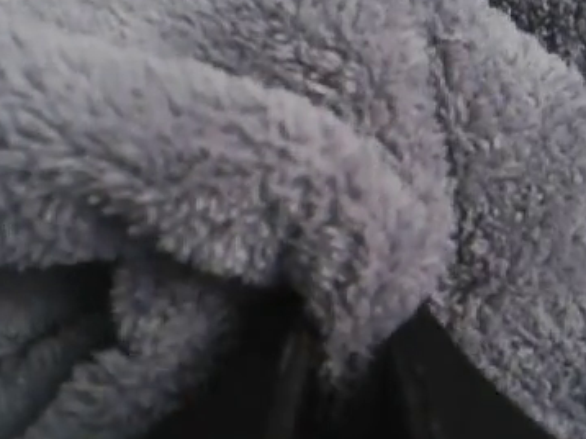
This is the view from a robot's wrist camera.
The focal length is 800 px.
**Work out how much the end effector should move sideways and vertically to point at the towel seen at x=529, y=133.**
1.1 inches right, then 1.4 inches up.

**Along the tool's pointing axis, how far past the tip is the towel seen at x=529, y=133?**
0.6 inches.

